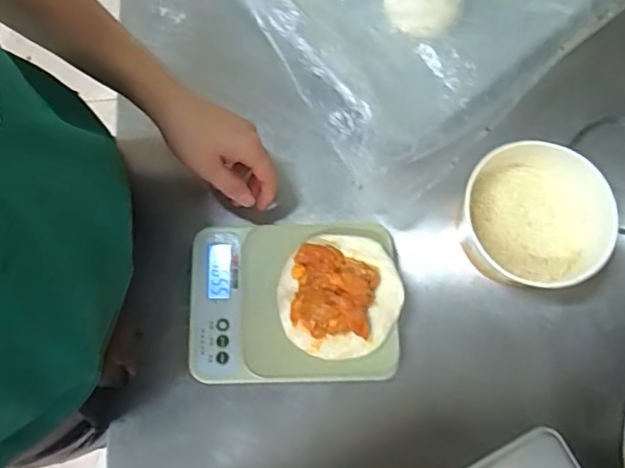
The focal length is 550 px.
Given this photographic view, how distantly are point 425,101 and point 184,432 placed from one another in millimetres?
381

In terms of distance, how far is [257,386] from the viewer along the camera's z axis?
1.724ft

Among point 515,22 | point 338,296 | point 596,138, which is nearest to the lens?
point 338,296

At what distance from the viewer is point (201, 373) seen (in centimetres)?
51.1

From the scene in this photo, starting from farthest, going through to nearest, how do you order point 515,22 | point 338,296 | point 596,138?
point 596,138 > point 515,22 > point 338,296

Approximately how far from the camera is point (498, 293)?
0.559 metres

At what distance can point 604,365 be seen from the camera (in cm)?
52.4

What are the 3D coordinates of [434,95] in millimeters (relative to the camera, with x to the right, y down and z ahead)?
(114, -131, 513)

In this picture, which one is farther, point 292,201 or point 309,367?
point 292,201

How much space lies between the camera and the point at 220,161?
18.37 inches

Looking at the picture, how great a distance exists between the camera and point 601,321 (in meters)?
0.536

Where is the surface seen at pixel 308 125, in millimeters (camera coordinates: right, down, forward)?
(-4, -116, 576)

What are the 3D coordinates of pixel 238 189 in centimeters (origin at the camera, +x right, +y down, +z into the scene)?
(-6.5, -4.0, 48.5)

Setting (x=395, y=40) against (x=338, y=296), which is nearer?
(x=338, y=296)

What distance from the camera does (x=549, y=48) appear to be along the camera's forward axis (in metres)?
0.528

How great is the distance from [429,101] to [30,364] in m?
0.393

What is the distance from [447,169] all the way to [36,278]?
368mm

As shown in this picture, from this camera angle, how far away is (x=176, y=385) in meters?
0.521

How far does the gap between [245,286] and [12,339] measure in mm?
275

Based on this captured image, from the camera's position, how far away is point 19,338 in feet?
0.882

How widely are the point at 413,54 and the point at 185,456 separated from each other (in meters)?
0.435

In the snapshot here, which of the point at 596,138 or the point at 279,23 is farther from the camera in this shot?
the point at 596,138

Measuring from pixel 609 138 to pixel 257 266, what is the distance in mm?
391
